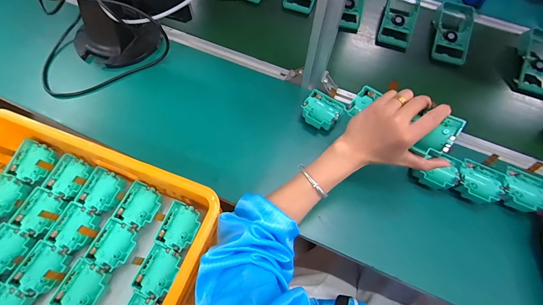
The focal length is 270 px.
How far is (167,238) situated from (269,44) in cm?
64.0

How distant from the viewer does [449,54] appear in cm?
67.3

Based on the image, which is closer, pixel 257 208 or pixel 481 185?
pixel 257 208

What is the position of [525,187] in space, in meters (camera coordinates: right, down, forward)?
(0.439, 0.061, 0.461)

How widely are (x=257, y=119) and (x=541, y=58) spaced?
72.5cm

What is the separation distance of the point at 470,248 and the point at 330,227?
23.7cm

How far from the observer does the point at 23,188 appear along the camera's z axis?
49.4 centimetres

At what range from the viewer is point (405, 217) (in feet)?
1.57

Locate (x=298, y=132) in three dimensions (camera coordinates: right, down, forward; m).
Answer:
(0.058, -0.042, 0.562)

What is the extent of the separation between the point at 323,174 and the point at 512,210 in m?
0.36

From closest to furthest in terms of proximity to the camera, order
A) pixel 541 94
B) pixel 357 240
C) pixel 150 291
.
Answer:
pixel 150 291
pixel 357 240
pixel 541 94

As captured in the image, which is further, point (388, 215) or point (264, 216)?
point (388, 215)

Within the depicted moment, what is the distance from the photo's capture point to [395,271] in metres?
0.43

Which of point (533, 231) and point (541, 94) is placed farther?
point (541, 94)

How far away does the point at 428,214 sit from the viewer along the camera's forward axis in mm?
478

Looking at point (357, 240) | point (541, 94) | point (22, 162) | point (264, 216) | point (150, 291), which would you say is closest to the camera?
point (264, 216)

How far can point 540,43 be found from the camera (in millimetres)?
680

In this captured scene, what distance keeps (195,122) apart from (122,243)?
26.4 cm

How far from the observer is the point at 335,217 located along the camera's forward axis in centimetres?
46.9

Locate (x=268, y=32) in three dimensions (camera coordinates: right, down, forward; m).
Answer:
(-0.008, -0.363, 0.803)

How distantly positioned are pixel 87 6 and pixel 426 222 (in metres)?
0.81

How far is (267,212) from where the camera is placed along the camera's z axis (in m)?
0.37

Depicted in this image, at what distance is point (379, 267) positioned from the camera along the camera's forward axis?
0.43 meters
